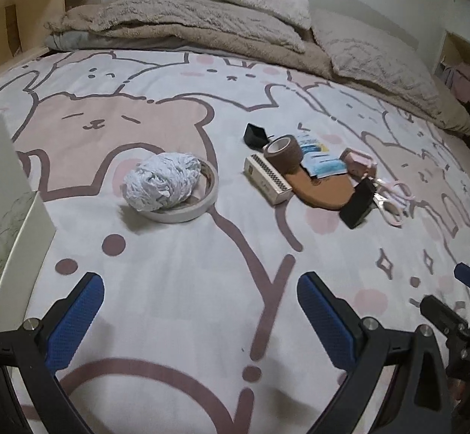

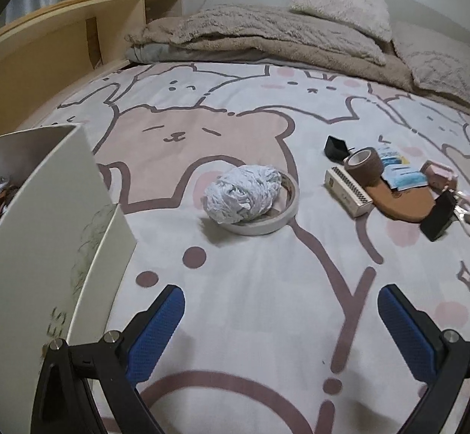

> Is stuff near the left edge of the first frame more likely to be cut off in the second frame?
no
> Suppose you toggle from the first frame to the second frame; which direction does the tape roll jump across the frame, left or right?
right
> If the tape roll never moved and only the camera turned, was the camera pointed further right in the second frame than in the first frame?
no
